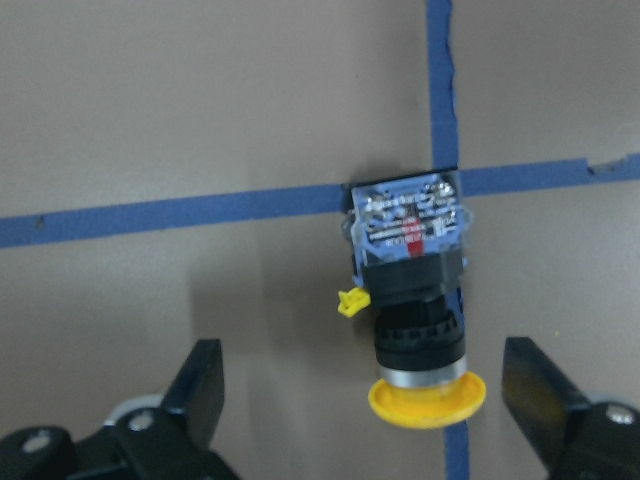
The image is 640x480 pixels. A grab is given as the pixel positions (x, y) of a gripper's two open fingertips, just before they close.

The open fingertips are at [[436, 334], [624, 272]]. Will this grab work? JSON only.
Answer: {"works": false, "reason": "finger_hits_object"}

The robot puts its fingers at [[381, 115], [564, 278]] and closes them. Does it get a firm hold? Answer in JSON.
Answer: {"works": false, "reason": "slips"}

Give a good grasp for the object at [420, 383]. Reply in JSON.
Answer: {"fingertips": [[307, 211], [499, 359]]}

